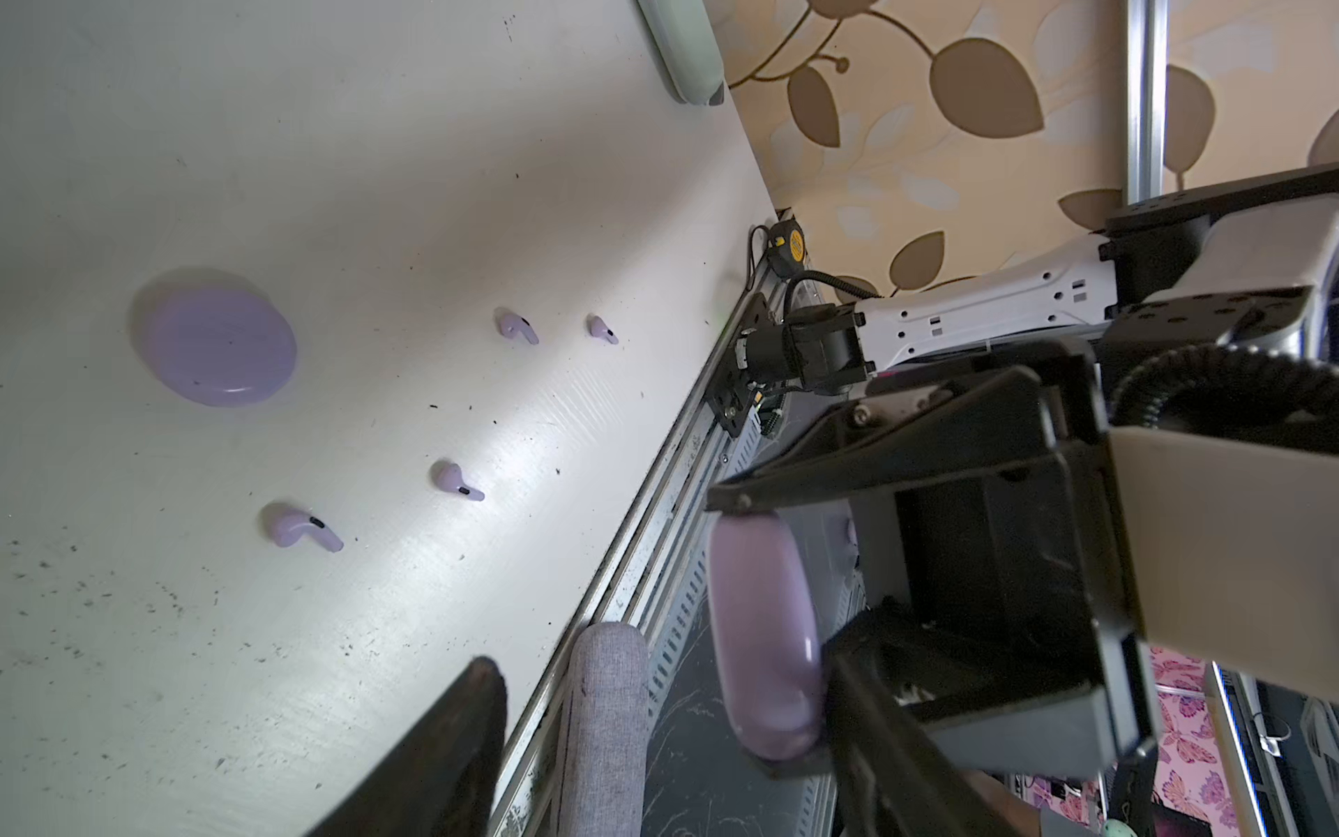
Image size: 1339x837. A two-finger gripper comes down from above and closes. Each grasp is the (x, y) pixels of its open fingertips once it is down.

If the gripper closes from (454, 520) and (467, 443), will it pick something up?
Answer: Yes

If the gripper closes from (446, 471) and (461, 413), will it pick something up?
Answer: No

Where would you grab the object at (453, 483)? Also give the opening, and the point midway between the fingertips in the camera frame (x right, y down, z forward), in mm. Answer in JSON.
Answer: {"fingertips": [[449, 514], [462, 447]], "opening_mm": 39, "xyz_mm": [-132, 37, 290]}

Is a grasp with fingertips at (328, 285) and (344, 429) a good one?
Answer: No

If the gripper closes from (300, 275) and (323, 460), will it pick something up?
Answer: No

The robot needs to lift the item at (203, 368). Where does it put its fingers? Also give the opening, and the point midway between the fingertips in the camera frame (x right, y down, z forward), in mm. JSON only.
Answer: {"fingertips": [[123, 289], [303, 400]], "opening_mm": 71, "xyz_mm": [-201, -27, 211]}

